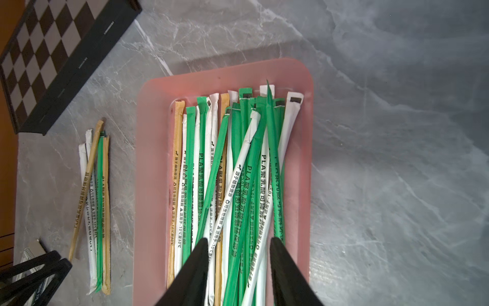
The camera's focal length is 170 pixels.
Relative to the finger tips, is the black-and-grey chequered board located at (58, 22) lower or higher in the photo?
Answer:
higher
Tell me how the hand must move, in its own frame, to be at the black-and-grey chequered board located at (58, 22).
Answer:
left by 11.2 in, up by 5.3 in and forward by 10.1 in
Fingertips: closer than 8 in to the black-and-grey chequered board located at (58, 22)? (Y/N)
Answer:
N
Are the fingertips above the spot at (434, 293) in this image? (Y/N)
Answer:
Y
